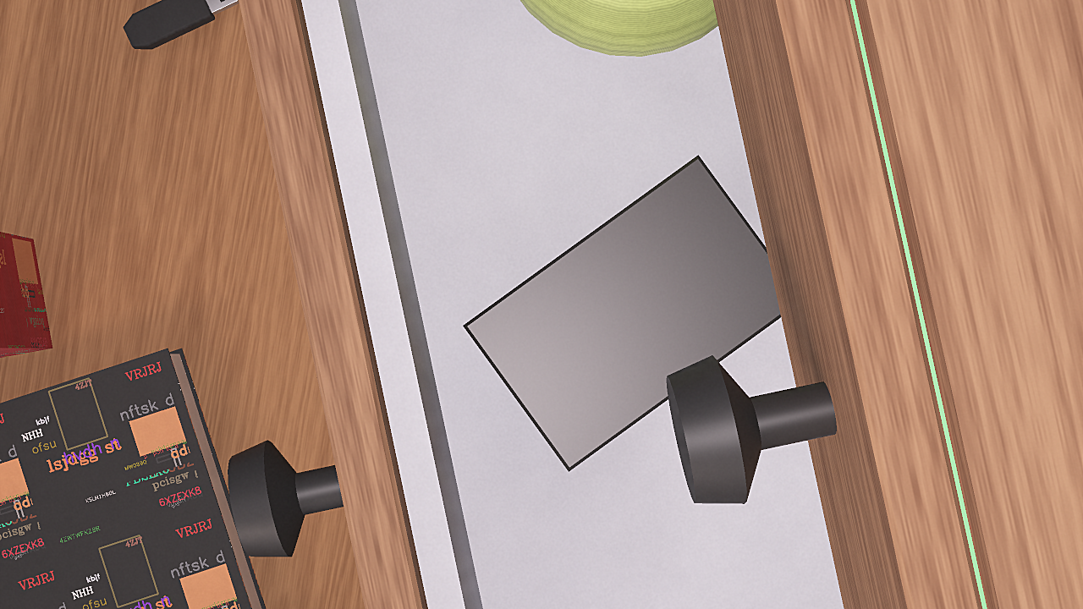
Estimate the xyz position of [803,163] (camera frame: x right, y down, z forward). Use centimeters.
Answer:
(4.4, -2.4, 27.0)

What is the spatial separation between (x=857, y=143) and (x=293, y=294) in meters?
0.43

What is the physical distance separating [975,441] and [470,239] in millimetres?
185

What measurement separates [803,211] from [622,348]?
106mm

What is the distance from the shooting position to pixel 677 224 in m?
0.38

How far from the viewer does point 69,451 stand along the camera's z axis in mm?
633

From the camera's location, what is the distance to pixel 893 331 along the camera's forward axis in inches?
10.28

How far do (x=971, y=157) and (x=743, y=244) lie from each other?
0.13 m

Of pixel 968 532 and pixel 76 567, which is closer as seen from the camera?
pixel 968 532

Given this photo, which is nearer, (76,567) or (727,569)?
(727,569)

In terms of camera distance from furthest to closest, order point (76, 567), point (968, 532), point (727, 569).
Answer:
point (76, 567)
point (727, 569)
point (968, 532)

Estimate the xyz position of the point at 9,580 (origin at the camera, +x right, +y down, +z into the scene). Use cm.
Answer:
(-21.0, 10.9, 63.2)

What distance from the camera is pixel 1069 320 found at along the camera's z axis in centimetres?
25.1

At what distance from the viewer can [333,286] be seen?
0.34m

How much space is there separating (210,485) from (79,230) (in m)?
0.12

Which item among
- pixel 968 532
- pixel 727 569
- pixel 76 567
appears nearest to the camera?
pixel 968 532

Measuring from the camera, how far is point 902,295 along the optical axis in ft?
0.86

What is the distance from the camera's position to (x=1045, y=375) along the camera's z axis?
0.25m

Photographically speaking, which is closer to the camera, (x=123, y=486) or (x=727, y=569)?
(x=727, y=569)

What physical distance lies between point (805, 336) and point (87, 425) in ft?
1.33

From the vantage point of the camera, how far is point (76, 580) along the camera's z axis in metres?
0.63

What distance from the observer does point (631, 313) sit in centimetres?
37.8

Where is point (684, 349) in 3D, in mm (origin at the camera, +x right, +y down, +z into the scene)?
(34, 11, 377)
